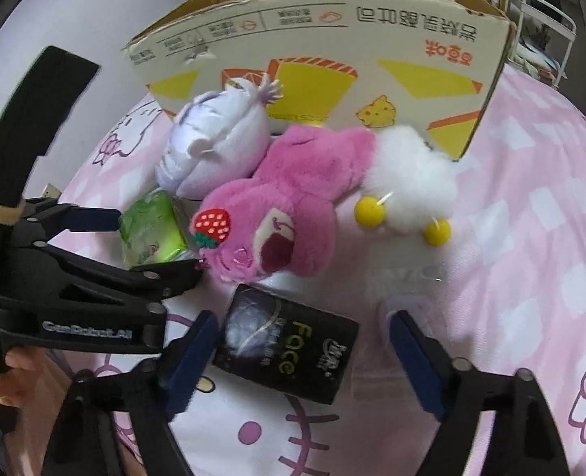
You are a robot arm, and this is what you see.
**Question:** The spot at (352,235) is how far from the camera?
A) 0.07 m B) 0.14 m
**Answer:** B)

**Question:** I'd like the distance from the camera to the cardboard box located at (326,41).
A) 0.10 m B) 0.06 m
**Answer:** A)

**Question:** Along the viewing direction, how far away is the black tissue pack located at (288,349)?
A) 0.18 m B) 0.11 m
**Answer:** B)

